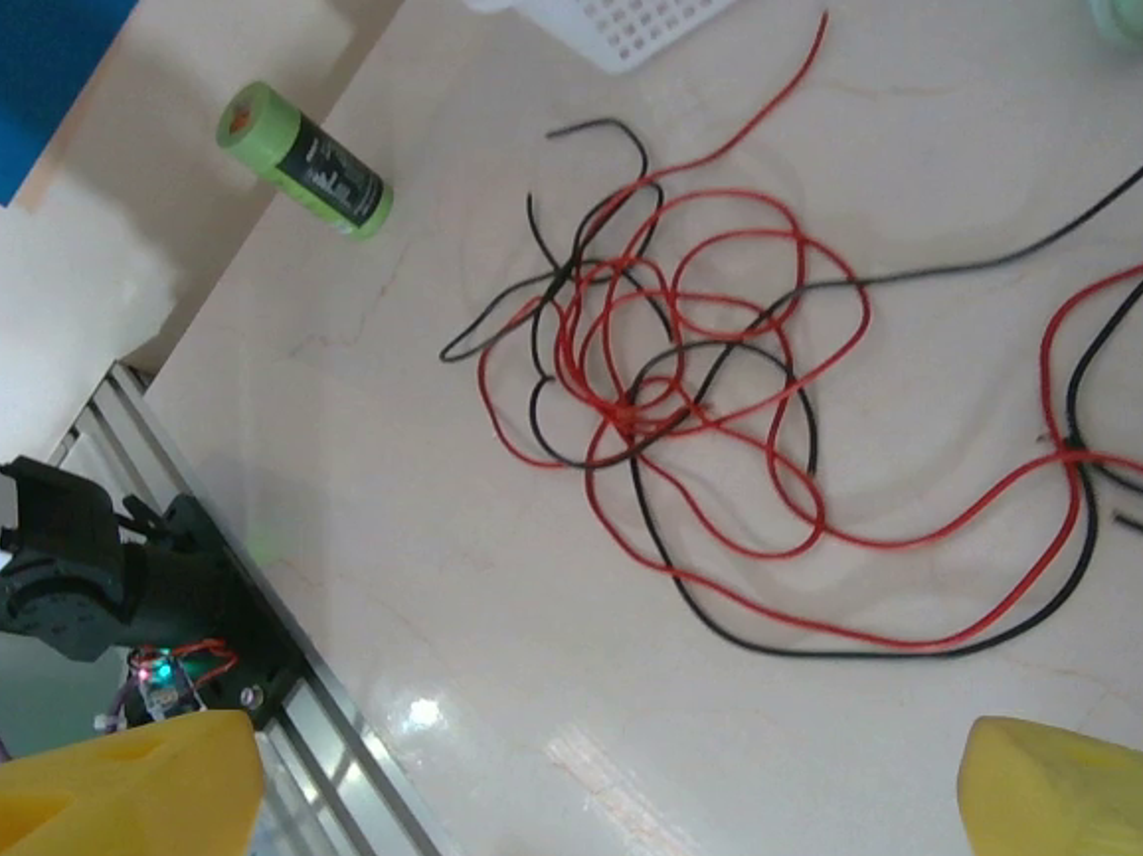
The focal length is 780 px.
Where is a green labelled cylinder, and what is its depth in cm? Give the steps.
Pixel: (267, 133)
Edges: (285, 190), (327, 135)
Size in pixels = √((327 - 285)² + (190 - 135)²) = 69 px
Real size ≈ 4.5 cm
Depth = focal length · real size / size in pixels = 780 · 4.5 / 69 = 50.9 cm
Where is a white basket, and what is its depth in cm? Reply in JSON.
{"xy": [617, 34], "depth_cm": 42.5}
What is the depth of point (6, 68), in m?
0.546
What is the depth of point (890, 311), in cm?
33.6
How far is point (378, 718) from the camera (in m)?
0.413
